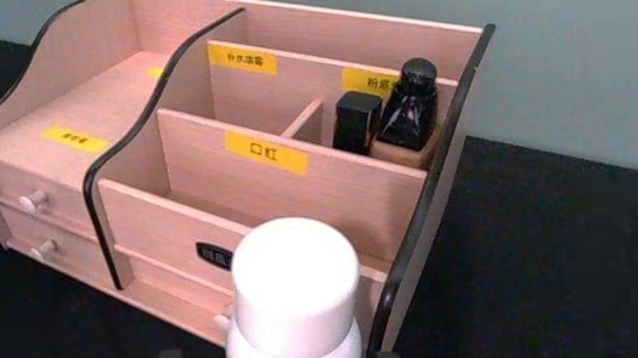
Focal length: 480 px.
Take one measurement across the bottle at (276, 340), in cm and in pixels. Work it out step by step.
Physical size ≈ 4.3 cm
Edge pixels: (228, 339), (360, 343)
Apparent size = √((360 − 228)² + (343 − 339)²) = 132 px
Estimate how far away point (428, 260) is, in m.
0.324
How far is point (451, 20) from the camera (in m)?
0.396
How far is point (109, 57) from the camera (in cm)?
38.5
